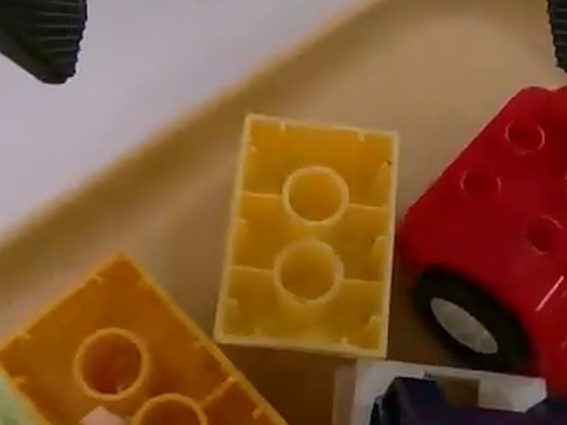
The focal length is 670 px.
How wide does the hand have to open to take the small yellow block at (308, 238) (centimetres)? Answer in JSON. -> {"estimate_cm": 3.2}
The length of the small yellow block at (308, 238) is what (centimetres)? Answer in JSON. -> {"estimate_cm": 4.6}
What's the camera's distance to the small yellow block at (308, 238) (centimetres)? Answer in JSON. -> {"estimate_cm": 13.2}
